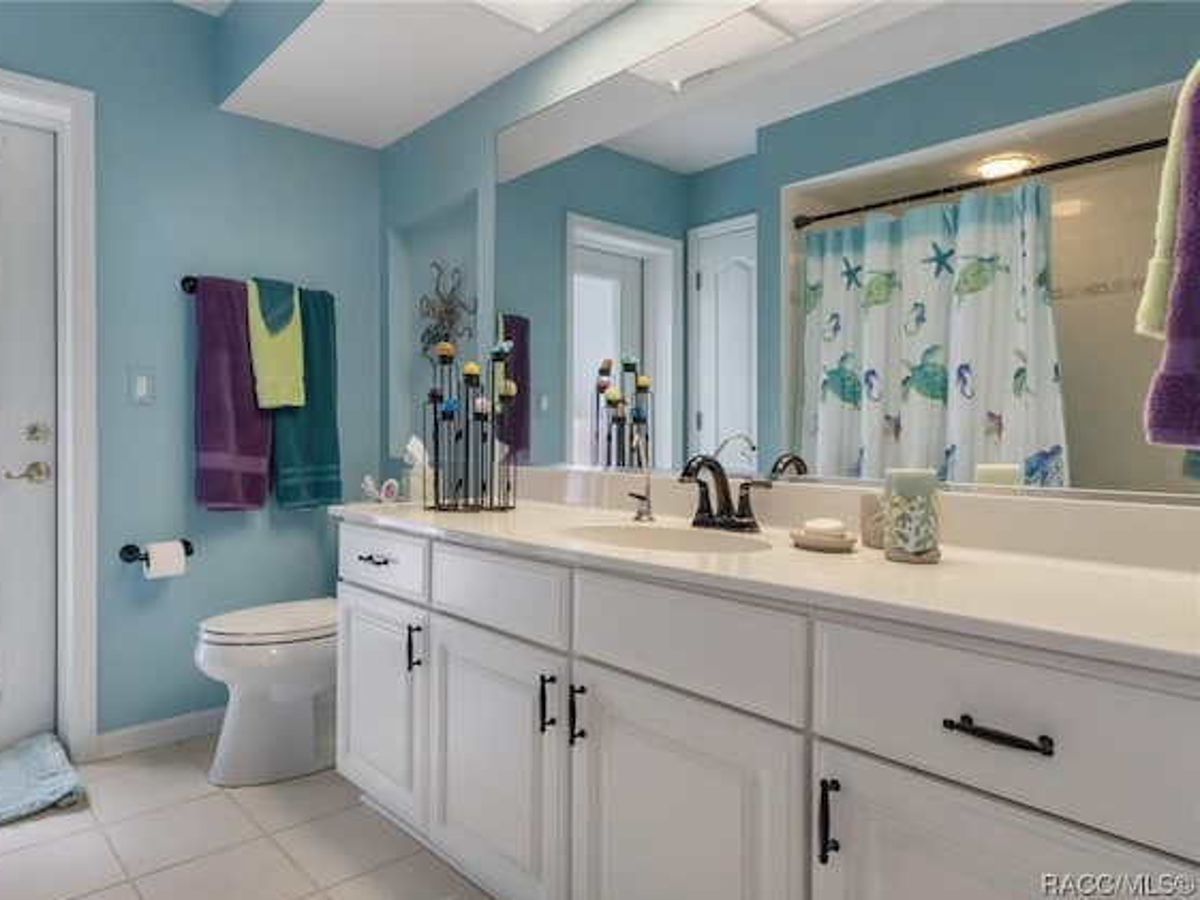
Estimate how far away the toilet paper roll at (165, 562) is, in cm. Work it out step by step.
Endpoints: (143, 563), (187, 563)
Physical span: about 14.1 cm
Span in pixels = 187 - 143 = 44 px
Focal length: about 750 px
Distance = focal length * physical span / span in pixels = 750 * 14.1 / 44 = 240.3 cm
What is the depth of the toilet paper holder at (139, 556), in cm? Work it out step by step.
Endpoints: (118, 554), (193, 546)
Physical span: about 24.1 cm
Span in pixels = sqrt((193 - 118)^2 + (554 - 546)^2) = 75 px
Distance = focal length * physical span / span in pixels = 750 * 24.1 / 75 = 241.0 cm
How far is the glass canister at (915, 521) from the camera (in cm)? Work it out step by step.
Endpoints: (911, 468), (911, 563)
Physical span: about 15.0 cm
Span in pixels = 563 - 468 = 95 px
Distance = focal length * physical span / span in pixels = 750 * 15.0 / 95 = 118.4 cm
